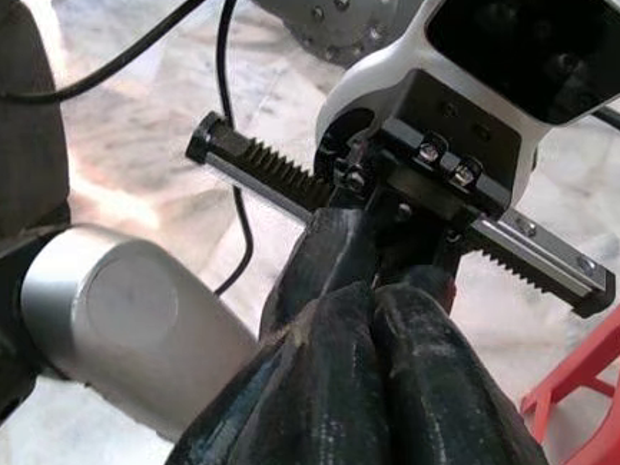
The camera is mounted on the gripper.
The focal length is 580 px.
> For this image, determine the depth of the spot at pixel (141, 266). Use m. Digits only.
0.317
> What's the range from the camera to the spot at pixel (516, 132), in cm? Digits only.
14.3
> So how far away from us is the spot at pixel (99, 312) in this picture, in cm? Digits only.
29.8
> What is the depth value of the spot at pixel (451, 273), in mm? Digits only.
142
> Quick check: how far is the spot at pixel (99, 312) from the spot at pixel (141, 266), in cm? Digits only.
3.3
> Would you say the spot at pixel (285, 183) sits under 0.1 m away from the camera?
No
